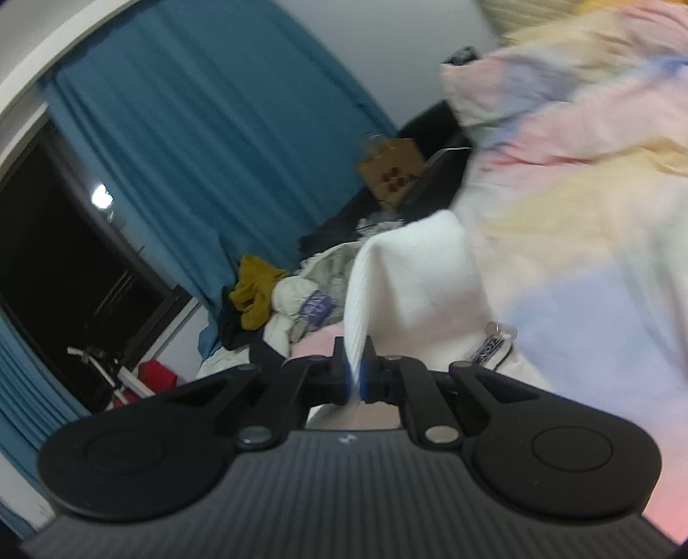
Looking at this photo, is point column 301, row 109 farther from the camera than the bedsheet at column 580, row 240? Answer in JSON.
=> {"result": true}
